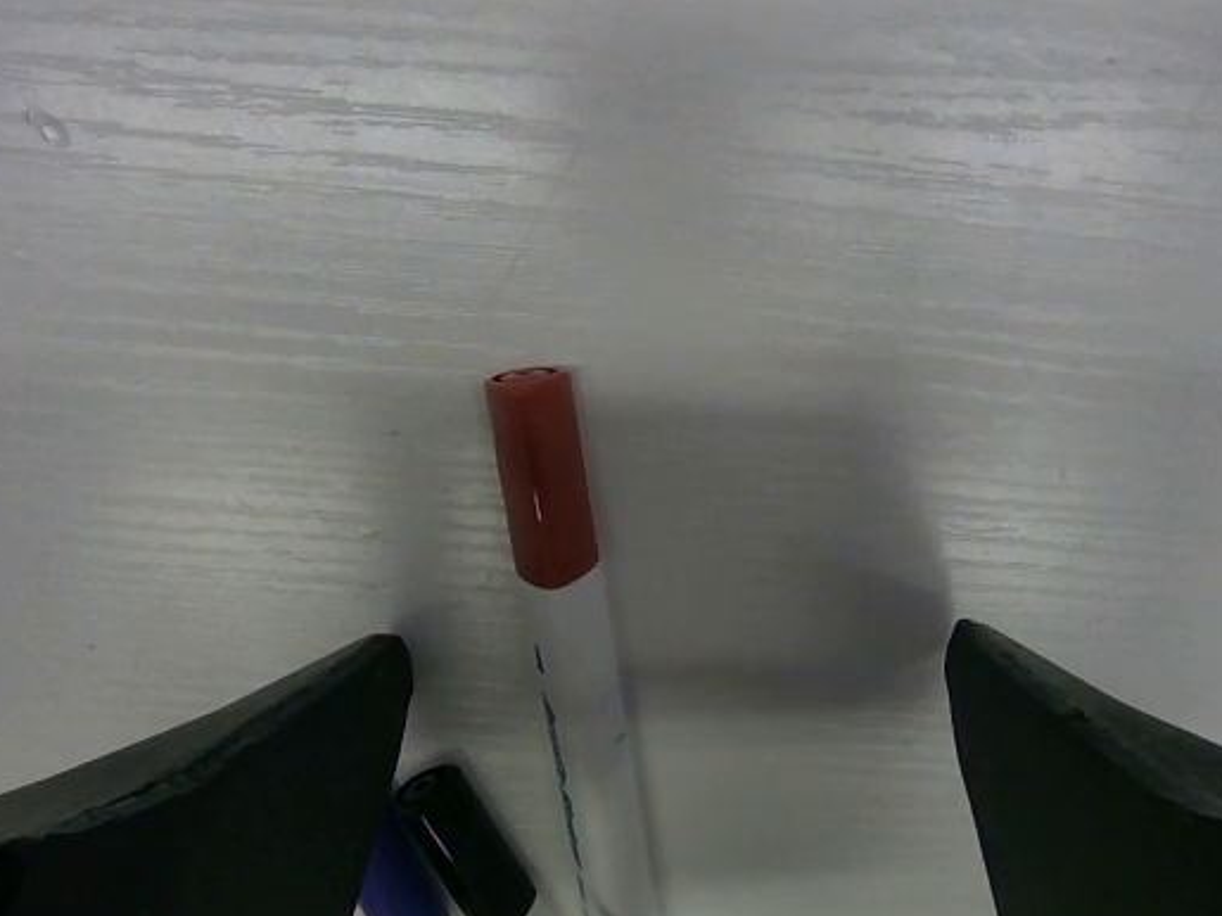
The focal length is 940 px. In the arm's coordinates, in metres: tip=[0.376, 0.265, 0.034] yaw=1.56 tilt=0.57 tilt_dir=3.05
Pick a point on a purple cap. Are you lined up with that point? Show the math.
Purple cap: pixel (406, 914)
Going straight down, the gripper lands at: (676, 646)
Gap right in the picture ≈ -0.048 m
Gap up in the picture ≈ -0.047 m
Picture right, in the arm's axes = (cos(yaw), sin(yaw)) = (cos(1.56), sin(1.56)) = (0.011, 1.000)
Picture up, in the arm's axes = (-sin(yaw), cos(yaw)) = (-1.000, 0.011)
Move = gap right × picture right + gap up × picture up = -0.048 × (0.011, 1.000) + (-0.047) × (-1.000, 0.011) = (0.046, -0.049) m
Target = tip + move = (0.376, 0.265) + (0.046, -0.049) = (0.422, 0.216) m
Length of the move = √(0.046² + (-0.049)²) = 0.067 m
Lined up (within 0.02 m)? 0.067 ≥ 0.02, so no
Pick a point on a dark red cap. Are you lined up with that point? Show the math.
Dark red cap: pixel (539, 447)
Going straight down, the gripper lands at: (676, 646)
Gap right in the picture ≈ -0.018 m
Gap up in the picture ≈ 0.035 m
Picture right, in the arm's axes = (cos(yaw), sin(yaw)) = (cos(1.56), sin(1.56)) = (0.011, 1.000)
Picture up, in the arm's axes = (-sin(yaw), cos(yaw)) = (-1.000, 0.011)
Move = gap right × picture right + gap up × picture up = -0.018 × (0.011, 1.000) + 0.035 × (-1.000, 0.011) = (-0.035, -0.018) m
Target = tip + move = (0.376, 0.265) + (-0.035, -0.018) = (0.341, 0.247) m
Length of the move = √((-0.035)² + (-0.018)²) = 0.039 m
Lined up (within 0.02 m)? 0.039 ≥ 0.02, so no
